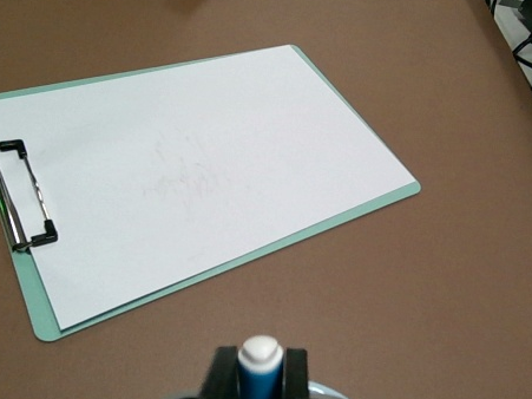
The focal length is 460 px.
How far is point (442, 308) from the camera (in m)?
0.328
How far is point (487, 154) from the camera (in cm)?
45.0
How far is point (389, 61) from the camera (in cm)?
51.6
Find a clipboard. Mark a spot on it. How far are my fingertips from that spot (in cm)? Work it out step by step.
Where the fingertips would meet: at (264, 377), depth ≈ 16.4 cm
Clipboard: at (284, 120), depth ≈ 41.4 cm
Forward = object depth - fingertip depth = 41.4 - 16.4 = 25.0 cm
Right of the fingertips ≈ 0.2 cm
Down from the fingertips ≈ -14.1 cm
Straight-line distance = √(forward² + right² + down²) = √(25.0² + 0.2² + (-14.1)²) = 28.7 cm
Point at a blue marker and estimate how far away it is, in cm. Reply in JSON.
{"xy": [261, 355], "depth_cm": 14.8}
